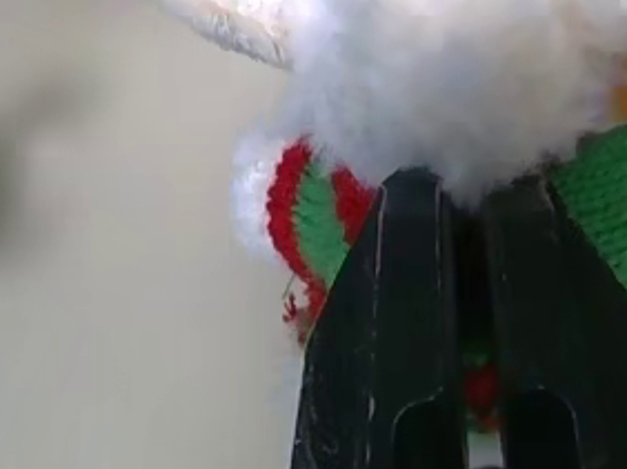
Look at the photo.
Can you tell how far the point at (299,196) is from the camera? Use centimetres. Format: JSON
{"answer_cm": 13.9}
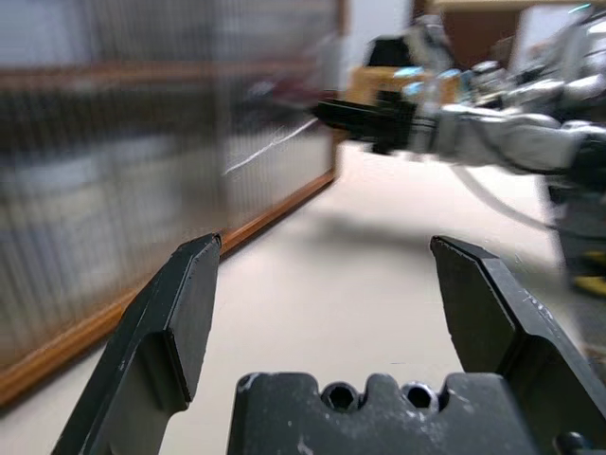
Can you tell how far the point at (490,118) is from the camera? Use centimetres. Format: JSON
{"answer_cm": 37.0}
